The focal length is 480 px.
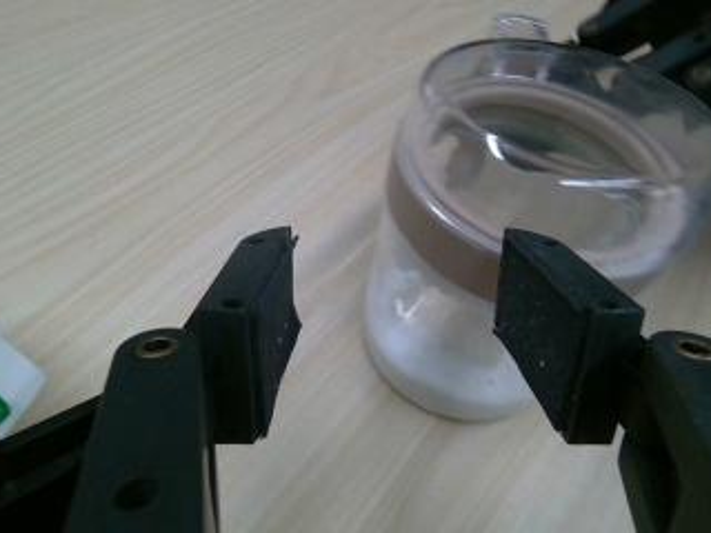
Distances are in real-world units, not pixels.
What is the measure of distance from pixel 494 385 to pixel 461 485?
0.119 feet

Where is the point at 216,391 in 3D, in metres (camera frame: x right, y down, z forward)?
(-0.023, 0.021, 0.080)

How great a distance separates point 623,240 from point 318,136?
190 millimetres

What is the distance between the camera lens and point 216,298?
80 millimetres

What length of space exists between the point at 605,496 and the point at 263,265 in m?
0.153

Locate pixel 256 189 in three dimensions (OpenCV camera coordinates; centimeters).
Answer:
(-4.9, -3.8, 24.2)

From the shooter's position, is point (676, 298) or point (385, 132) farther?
point (385, 132)

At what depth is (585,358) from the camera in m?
0.077

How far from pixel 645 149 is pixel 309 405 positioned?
136 millimetres

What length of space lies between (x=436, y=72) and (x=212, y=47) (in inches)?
8.91

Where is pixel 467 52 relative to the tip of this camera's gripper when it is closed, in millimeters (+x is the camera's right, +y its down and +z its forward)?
(24, -70, 41)

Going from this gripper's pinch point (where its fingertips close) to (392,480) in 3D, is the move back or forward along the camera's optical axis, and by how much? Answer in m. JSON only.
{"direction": "forward", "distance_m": 0.053}

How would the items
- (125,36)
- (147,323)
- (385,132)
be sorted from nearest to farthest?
(147,323) < (385,132) < (125,36)

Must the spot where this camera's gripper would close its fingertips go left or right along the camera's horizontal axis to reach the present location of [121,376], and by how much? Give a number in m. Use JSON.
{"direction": "left", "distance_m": 0.044}

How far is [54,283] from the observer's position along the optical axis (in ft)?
0.657

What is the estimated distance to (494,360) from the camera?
16.2 cm

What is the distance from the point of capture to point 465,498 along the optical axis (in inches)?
6.42

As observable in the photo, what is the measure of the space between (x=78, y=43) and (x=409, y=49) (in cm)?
21.7

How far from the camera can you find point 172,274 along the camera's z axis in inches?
8.18

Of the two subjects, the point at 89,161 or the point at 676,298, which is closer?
the point at 676,298

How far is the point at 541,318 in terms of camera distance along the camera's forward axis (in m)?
0.088

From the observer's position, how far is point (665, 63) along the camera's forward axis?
0.167 meters

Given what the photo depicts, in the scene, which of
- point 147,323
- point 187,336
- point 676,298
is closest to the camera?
point 187,336

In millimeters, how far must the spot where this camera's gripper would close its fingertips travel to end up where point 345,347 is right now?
89

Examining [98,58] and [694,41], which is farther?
[98,58]

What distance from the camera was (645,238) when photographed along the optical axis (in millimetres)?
116

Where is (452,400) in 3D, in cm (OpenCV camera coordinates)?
(3.5, 4.8, 17.2)
